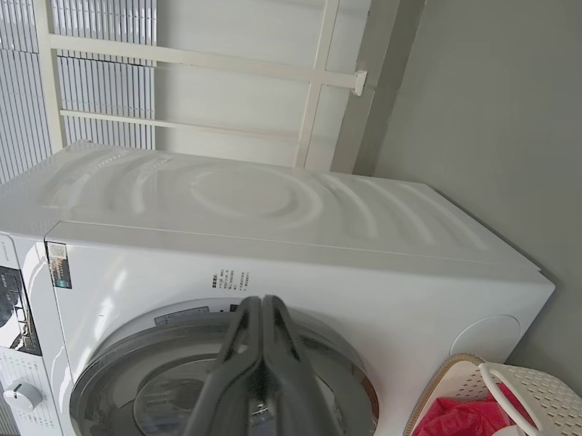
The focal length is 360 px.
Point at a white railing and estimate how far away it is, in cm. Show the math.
Pixel: (313, 74)
Opposite edges: (41, 78), (365, 78)
Size in pixels = 365 - 41 = 324 px
Physical size ~ 97.8 cm
Depth = focal length * physical size / size in pixels = 360 * 97.8 / 324 = 108.7 cm
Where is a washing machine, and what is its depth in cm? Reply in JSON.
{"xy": [117, 248], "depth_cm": 43.7}
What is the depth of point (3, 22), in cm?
109.0
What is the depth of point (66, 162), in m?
0.64
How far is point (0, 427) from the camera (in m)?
1.94
